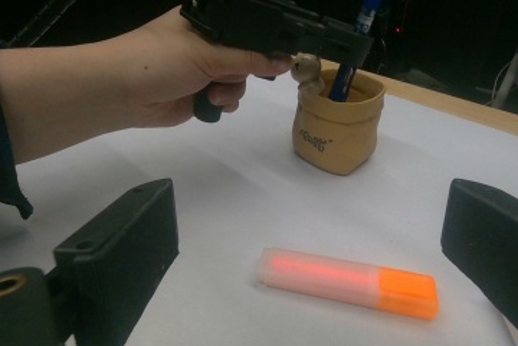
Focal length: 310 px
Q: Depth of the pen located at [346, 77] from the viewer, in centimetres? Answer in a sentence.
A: The camera is separated from the pen located at [346, 77] by 26.3 centimetres.
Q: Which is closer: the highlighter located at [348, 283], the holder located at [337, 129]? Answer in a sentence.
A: Measured from the camera, the closer of the highlighter located at [348, 283] and the holder located at [337, 129] is the highlighter.
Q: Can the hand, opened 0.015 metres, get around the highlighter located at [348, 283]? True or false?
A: False.
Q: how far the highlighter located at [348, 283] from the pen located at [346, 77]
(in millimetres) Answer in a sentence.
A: The straight-line distance between the highlighter located at [348, 283] and the pen located at [346, 77] is 164 millimetres.
